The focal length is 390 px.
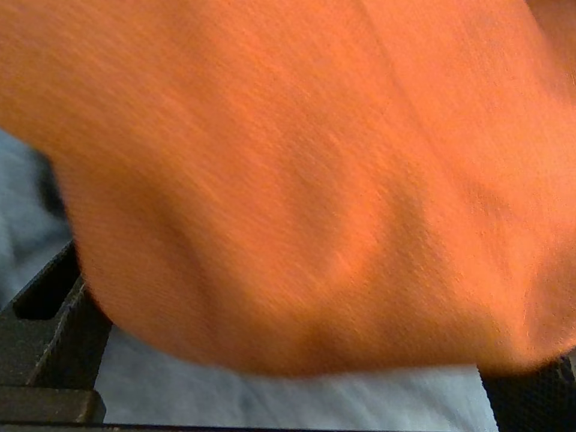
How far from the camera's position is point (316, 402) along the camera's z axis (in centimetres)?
13.8

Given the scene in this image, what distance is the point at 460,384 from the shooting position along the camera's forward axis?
160mm

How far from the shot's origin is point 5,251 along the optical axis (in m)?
0.101

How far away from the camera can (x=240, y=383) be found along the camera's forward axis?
0.426 ft

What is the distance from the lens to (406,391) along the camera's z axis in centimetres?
15.1

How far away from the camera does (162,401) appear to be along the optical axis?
11.9 centimetres

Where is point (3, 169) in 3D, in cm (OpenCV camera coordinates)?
(-7.9, -1.3, 10.1)

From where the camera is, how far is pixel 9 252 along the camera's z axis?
3.99 inches

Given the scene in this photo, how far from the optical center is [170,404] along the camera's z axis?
0.393ft

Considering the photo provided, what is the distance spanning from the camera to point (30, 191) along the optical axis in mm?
104
